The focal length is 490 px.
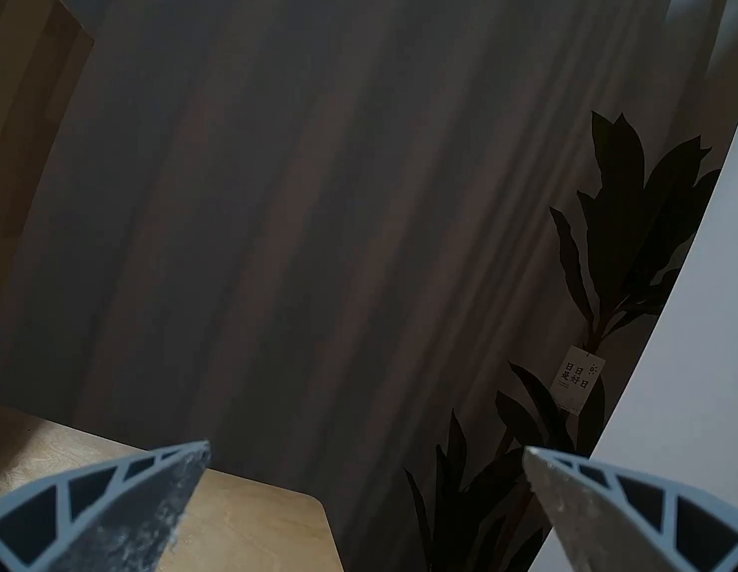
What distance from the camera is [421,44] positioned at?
1097mm

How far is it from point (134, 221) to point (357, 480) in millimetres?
797

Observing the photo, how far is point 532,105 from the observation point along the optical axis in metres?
1.18

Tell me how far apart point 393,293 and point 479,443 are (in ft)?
1.52

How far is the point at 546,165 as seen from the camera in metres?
1.21

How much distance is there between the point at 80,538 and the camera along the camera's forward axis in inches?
2.58

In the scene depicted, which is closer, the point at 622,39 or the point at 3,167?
the point at 3,167

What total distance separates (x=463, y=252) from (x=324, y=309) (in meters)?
0.36

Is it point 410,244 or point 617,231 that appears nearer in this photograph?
point 617,231

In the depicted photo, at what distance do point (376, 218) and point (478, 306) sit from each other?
348 millimetres

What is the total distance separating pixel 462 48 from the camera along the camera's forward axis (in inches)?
43.92

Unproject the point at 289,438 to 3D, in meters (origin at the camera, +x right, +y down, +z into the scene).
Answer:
(-0.189, 0.359, 1.123)

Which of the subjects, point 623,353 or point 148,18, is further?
point 623,353

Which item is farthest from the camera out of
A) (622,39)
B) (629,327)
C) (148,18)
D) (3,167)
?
(622,39)

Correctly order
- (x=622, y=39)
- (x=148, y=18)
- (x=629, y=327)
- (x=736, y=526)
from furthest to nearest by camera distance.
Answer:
1. (x=622, y=39)
2. (x=629, y=327)
3. (x=148, y=18)
4. (x=736, y=526)

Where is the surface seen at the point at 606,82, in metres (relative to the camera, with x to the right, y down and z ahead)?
(0.628, -0.542, 1.235)

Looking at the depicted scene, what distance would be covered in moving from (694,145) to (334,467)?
105.7 centimetres

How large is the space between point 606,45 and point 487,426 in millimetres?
1052

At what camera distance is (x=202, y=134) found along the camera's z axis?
1.01m

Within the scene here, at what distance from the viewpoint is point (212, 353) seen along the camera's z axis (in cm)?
105.8

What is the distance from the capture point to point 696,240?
528 millimetres

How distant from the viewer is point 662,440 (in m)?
0.47

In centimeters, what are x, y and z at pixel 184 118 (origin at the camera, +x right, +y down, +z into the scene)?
(-38.5, -35.3, 99.5)
